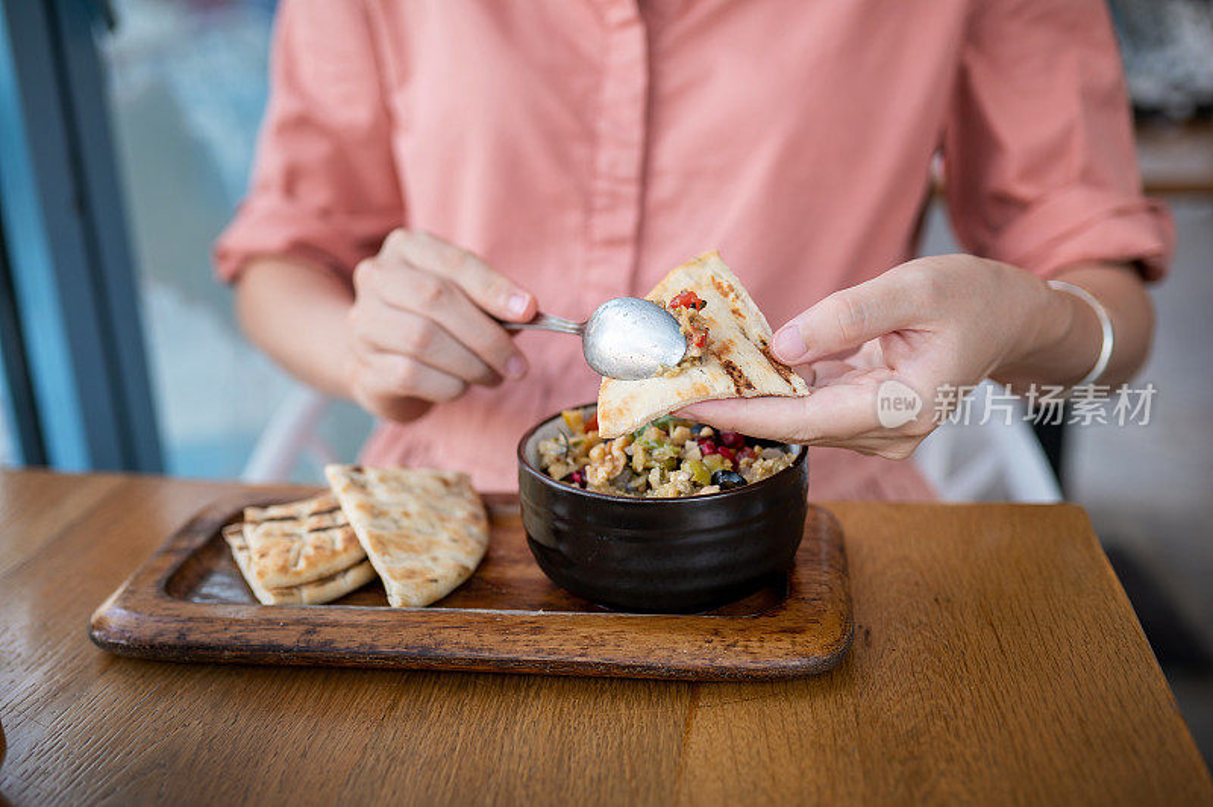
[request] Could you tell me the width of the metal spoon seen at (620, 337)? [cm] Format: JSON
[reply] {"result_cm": 3.6}
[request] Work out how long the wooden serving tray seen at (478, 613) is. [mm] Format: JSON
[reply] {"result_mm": 323}
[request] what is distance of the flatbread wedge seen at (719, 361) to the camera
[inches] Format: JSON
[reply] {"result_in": 24.2}
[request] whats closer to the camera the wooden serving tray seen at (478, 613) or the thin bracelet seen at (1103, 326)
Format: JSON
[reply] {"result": "wooden serving tray"}
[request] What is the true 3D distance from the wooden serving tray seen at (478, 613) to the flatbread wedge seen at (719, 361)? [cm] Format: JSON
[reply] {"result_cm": 15.5}
